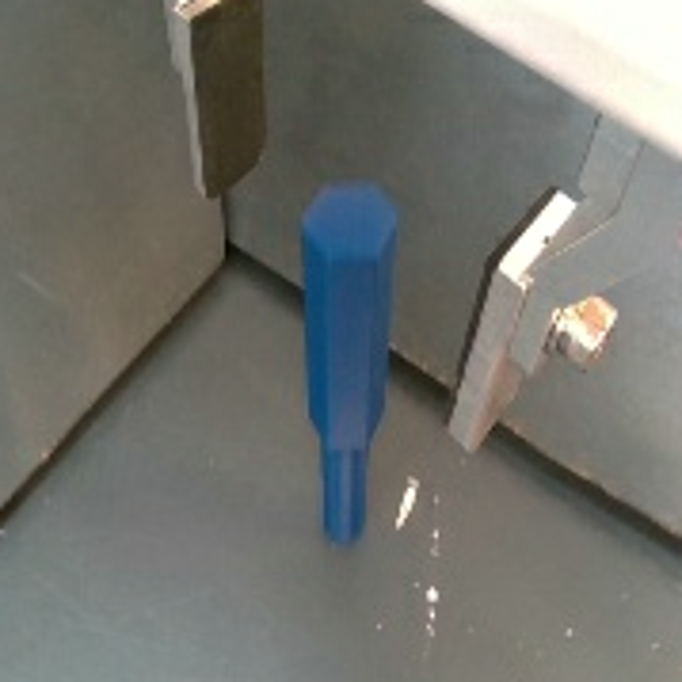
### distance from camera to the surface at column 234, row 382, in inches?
~9.8in

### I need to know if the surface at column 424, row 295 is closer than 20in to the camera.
Yep

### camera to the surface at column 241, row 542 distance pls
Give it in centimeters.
~20.9cm

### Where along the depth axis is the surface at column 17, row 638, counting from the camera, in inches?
~7.4in

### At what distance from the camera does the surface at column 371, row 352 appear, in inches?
~6.0in

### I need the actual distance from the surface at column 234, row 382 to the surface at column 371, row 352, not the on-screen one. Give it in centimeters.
~11.0cm

